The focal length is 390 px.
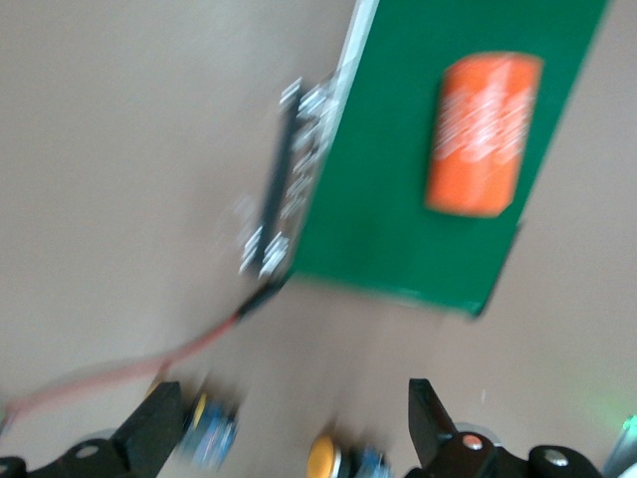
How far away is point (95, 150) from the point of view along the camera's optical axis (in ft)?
0.884

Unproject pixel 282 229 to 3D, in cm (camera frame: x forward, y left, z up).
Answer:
(24.7, 2.5, 0.9)

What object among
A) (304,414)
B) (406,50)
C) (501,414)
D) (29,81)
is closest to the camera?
(406,50)

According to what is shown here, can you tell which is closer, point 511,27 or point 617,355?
point 511,27

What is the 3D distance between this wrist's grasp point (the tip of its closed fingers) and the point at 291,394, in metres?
0.203

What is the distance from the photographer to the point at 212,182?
0.291 m

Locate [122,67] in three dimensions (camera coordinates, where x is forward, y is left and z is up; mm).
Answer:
(260, 135, 120)

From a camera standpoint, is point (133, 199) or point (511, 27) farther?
point (133, 199)

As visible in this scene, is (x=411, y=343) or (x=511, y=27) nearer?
(x=511, y=27)

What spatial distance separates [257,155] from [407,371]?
0.801 ft

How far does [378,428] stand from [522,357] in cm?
16.5

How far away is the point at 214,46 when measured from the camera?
268mm

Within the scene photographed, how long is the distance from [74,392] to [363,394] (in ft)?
0.817

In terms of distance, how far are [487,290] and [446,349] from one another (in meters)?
0.116

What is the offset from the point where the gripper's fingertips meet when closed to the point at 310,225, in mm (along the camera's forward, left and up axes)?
(79, -3, 73)

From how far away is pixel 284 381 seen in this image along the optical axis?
0.347 meters

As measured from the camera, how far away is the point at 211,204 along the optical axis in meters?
0.295

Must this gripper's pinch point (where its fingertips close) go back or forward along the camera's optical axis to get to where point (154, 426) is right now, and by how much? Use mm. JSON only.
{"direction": "back", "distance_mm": 39}

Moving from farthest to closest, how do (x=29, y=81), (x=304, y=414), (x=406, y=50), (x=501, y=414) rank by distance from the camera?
(x=501, y=414) > (x=304, y=414) > (x=29, y=81) > (x=406, y=50)

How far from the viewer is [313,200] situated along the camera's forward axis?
23.9cm

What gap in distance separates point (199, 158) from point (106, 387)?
0.203 m

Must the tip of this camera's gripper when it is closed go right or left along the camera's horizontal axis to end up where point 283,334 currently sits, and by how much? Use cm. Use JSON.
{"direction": "left", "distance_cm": 2.3}

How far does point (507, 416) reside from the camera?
1.349 feet

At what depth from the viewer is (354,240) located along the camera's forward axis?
0.826 feet

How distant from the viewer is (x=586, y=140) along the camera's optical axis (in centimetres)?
34.8

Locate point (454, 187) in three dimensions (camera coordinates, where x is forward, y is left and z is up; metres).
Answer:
(0.238, -0.082, 0.034)

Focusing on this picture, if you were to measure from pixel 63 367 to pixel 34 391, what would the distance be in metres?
0.029
